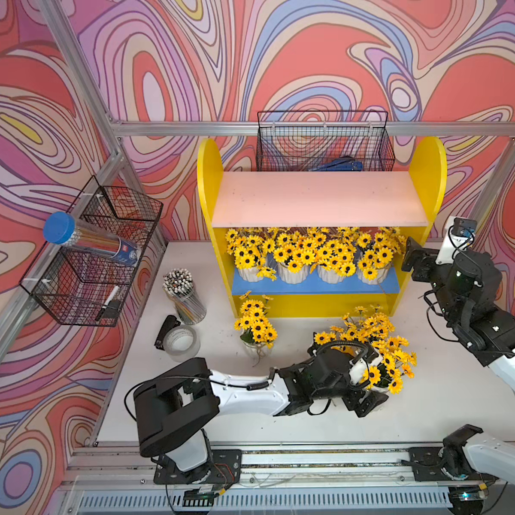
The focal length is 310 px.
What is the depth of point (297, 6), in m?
0.73
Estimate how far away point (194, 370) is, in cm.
47.6
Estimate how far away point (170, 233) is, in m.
1.23
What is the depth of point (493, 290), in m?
0.48
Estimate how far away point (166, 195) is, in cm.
109.4
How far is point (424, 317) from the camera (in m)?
1.01
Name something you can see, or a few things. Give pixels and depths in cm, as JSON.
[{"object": "blue item in rear basket", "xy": [348, 163], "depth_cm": 89.6}, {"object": "blue capped pencil tube", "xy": [63, 229], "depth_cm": 62.5}]
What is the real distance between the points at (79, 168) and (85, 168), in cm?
2.9
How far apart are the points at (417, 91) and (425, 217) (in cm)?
40.0
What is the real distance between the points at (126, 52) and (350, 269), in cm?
77.3
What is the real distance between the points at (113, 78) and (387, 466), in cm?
119.9
